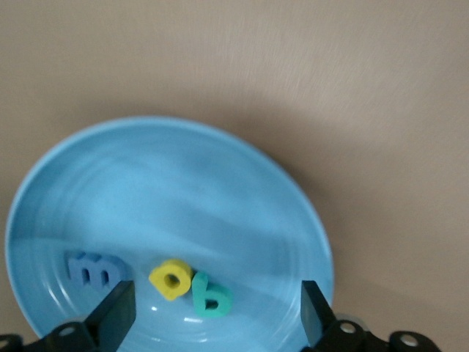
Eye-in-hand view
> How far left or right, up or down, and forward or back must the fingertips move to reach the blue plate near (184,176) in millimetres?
left 21 mm, then up 63 mm, then forward 11 mm
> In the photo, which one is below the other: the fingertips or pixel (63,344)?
pixel (63,344)
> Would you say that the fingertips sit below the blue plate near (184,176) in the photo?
yes
